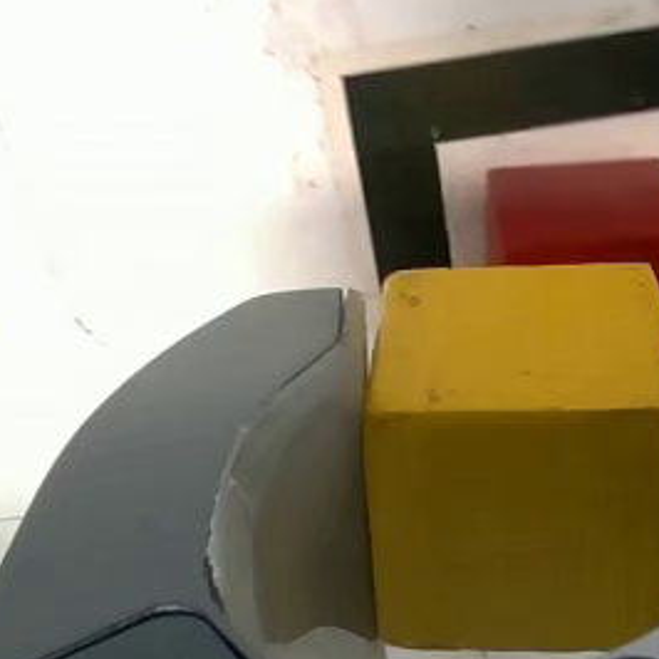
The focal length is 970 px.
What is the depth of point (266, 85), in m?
0.21
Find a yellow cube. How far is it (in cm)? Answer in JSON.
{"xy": [533, 459], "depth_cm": 11.2}
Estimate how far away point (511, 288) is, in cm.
13.6
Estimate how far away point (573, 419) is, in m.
0.11
